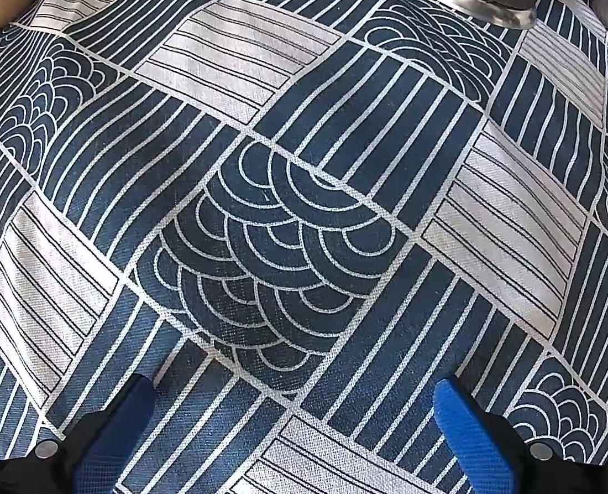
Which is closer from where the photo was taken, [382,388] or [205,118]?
[382,388]

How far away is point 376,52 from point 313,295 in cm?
11.3

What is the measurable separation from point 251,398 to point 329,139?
9.9cm

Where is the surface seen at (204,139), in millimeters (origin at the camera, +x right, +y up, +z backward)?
(-39, 43, -127)

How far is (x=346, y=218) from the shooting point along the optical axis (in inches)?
4.76

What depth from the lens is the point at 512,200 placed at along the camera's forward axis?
0.404 ft

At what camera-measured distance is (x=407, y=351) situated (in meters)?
0.111

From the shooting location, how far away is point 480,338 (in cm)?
11.2

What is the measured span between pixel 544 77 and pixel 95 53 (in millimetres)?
248

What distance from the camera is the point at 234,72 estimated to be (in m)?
0.135

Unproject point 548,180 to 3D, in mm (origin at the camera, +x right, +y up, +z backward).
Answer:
(112, 34, -126)

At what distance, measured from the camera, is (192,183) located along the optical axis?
123 millimetres

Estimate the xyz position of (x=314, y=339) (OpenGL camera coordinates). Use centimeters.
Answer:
(0.4, -3.1, -11.2)

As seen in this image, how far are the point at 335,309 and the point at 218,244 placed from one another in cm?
4.7

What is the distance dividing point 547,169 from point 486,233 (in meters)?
0.054

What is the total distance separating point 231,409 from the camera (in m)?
0.107

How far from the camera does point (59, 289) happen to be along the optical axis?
0.115 meters

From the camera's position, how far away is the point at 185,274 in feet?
0.381

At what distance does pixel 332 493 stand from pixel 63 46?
0.271 m

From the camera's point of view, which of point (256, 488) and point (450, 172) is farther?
point (450, 172)

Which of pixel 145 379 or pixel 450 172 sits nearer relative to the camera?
pixel 145 379
